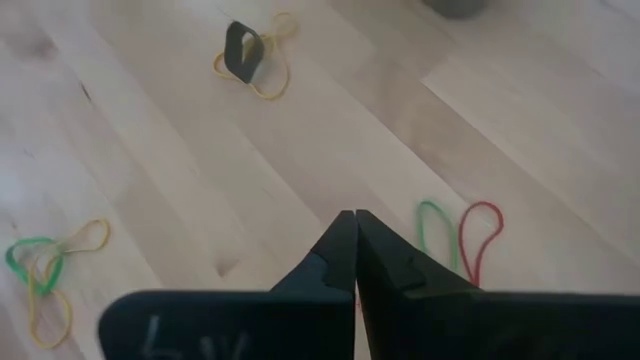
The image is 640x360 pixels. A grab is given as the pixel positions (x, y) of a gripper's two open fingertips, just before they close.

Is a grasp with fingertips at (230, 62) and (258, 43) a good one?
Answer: No

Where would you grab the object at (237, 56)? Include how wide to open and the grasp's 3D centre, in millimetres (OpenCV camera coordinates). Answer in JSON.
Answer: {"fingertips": [[221, 55], [273, 56]], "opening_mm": 54, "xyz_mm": [-68, -116, 307]}

